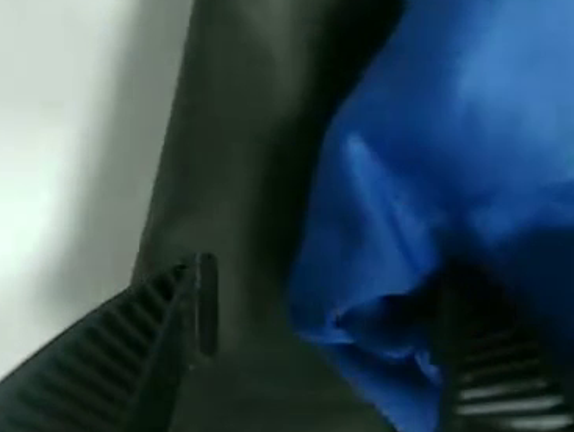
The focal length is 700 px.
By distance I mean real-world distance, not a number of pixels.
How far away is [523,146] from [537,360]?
0.03 metres

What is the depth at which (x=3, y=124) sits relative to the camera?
155 mm

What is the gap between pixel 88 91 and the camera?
0.515ft

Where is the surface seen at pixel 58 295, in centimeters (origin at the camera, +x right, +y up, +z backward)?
(-5.3, -1.8, -16.4)

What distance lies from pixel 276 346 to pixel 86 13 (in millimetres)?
84

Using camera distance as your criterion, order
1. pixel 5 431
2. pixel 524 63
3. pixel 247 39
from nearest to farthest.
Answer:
pixel 5 431 < pixel 524 63 < pixel 247 39

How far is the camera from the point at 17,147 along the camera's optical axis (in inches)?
6.16

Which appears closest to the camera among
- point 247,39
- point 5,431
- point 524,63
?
point 5,431

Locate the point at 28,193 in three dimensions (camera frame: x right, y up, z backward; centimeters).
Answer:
(-5.9, 0.5, -15.8)

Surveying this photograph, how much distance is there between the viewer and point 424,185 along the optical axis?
0.12m

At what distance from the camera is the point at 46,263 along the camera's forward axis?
162 mm

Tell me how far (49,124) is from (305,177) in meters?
0.06

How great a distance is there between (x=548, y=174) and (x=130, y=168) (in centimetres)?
9.1

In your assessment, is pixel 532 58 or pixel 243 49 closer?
pixel 532 58

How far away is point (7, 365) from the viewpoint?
164 millimetres

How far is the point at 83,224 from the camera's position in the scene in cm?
16.2

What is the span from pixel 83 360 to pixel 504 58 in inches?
3.06

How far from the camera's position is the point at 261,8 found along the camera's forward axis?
0.14 m

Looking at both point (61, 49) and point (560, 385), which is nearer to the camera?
point (560, 385)

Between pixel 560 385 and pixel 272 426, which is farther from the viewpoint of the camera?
pixel 272 426

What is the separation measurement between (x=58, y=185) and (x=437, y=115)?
91mm

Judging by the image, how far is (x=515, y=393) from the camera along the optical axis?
0.10 metres

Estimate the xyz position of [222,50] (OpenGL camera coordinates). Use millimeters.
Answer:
(-13, 33, -139)
